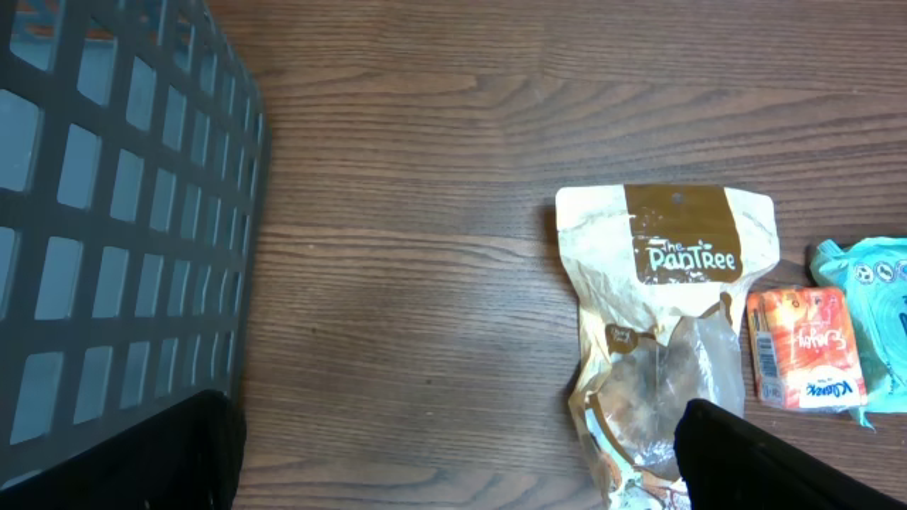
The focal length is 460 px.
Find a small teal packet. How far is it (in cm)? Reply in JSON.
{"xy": [865, 269], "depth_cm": 29.9}
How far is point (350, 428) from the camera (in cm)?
31.8
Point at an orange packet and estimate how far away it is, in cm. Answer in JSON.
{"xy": [801, 327], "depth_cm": 29.1}
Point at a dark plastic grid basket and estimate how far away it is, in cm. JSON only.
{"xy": [136, 135], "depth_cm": 17.5}
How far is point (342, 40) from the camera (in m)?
0.353
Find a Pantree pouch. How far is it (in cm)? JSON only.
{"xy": [669, 247], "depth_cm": 28.0}
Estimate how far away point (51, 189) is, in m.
0.138
